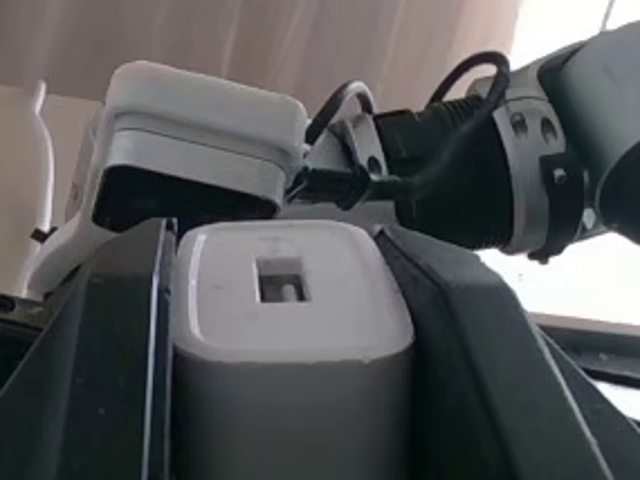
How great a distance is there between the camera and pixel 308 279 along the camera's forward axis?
88 mm

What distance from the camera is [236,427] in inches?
3.03

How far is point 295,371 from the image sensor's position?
75 millimetres

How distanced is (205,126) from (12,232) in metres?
0.261

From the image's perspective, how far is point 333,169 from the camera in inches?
10.48

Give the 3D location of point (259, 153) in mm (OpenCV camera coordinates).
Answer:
(-13, -19, 194)

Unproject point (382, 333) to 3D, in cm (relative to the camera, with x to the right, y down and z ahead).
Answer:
(0.5, 0.8, 8.0)

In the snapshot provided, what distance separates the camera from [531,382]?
7.0 cm

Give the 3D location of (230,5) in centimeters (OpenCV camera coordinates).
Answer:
(-13.9, -36.6, 135.9)

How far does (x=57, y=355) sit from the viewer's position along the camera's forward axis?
7.1cm

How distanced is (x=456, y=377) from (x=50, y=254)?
187 mm

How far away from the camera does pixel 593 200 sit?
0.322 meters

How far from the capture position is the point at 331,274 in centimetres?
8.9

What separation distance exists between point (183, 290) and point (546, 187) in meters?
0.252

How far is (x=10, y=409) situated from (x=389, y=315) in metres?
0.035

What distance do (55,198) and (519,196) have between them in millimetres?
255

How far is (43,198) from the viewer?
459 millimetres
